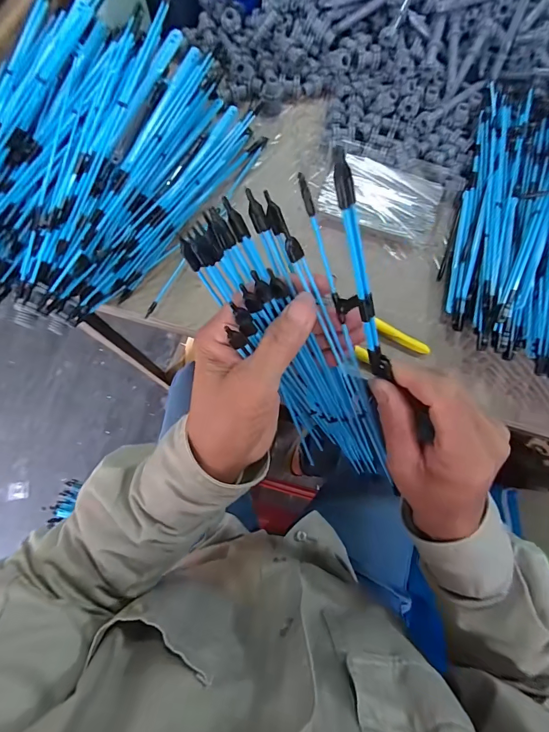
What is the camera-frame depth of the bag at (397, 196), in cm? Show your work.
Edges: (324, 178), (439, 213)
Physical span parallel to the image plane: about 13.7 cm
Span in pixels = sqrt((439 - 324)^2 + (213 - 178)^2) = 120 px
Focal length: about 360 px
Depth = focal length * physical span / span in pixels = 360 * 13.7 / 120 = 41.1 cm
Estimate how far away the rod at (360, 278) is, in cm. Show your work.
Edges: (337, 149), (382, 379)
Physical span parallel to the image plane: about 11.7 cm
Span in pixels = sqrt((382 - 337)^2 + (379 - 149)^2) = 234 px
Depth = focal length * physical span / span in pixels = 360 * 11.7 / 234 = 18.0 cm
